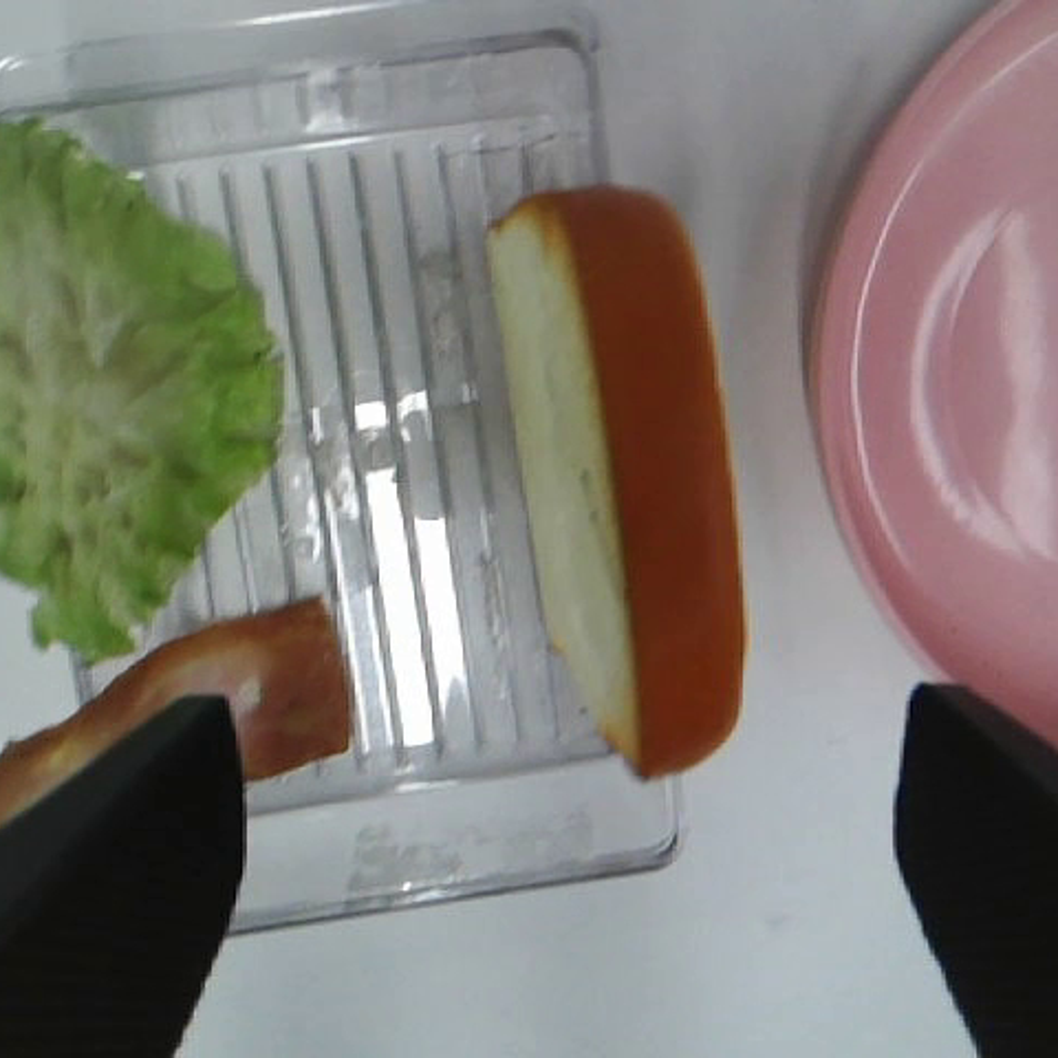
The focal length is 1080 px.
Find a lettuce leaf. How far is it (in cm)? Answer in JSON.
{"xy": [113, 406], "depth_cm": 26.2}
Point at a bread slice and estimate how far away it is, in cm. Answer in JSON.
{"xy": [607, 336], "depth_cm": 15.6}
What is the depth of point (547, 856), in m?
0.307
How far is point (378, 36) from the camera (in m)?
0.278
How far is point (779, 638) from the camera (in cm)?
30.3
